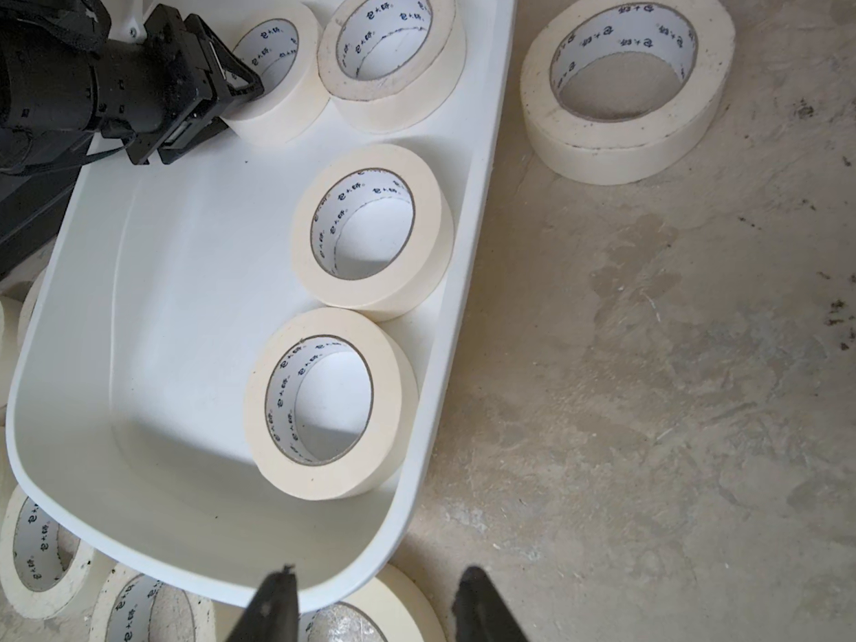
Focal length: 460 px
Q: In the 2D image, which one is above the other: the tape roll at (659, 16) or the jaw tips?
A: the tape roll at (659, 16)
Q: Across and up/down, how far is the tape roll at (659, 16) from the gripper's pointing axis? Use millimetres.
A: right: 179 millimeters and up: 124 millimeters
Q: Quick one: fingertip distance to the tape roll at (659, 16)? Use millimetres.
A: around 355 millimeters
